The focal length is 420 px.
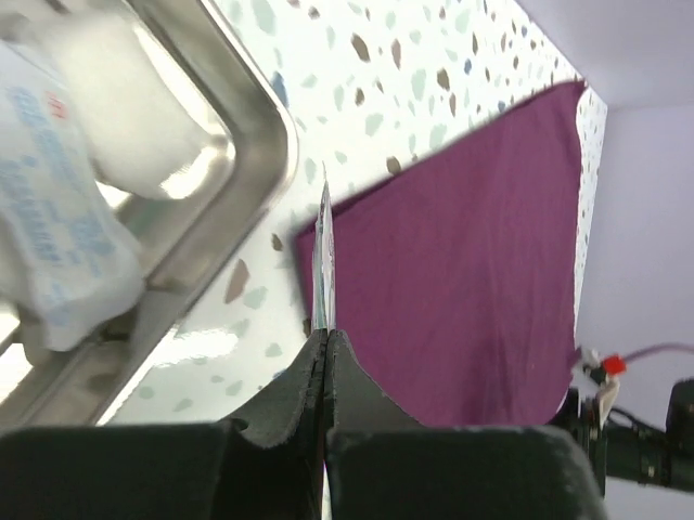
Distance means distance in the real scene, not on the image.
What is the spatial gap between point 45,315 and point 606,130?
3.173ft

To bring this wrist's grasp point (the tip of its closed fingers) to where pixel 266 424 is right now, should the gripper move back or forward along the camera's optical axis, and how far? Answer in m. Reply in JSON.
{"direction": "back", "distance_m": 0.076}

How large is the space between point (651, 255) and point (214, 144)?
86.0cm

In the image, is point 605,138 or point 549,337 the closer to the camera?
point 549,337

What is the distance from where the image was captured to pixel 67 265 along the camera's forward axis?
0.158 meters

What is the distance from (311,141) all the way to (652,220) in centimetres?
79.0

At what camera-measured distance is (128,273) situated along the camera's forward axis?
0.644 ft

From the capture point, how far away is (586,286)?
87.1 cm

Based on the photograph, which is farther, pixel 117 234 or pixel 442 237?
pixel 442 237

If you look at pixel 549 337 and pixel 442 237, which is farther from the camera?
pixel 549 337

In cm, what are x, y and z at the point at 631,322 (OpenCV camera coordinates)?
(54.5, 11.6, 82.2)

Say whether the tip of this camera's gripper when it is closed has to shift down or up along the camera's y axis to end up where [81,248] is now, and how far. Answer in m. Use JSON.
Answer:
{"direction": "up", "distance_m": 0.030}

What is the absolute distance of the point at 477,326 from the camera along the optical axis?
498 millimetres

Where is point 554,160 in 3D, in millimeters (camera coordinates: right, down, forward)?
(292, -150, 612)

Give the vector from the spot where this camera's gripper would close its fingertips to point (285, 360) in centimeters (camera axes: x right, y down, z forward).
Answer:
(-3.8, 4.1, 13.8)

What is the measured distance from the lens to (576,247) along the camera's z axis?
785mm

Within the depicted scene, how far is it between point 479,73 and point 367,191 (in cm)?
21.1

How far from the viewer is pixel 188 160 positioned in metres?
0.210

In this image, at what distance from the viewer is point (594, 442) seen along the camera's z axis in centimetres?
43.4

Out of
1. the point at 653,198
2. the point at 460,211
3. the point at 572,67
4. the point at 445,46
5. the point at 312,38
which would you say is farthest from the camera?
the point at 653,198

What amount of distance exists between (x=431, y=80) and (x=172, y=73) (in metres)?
0.235

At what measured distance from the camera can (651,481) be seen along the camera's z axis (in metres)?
0.425

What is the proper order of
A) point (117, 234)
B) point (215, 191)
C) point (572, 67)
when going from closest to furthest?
1. point (117, 234)
2. point (215, 191)
3. point (572, 67)

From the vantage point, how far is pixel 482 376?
53.1 centimetres

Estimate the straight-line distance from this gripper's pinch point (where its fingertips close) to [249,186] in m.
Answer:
0.110

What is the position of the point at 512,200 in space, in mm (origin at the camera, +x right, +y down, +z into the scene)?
(195, -77, 520)

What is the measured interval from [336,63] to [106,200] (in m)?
0.179
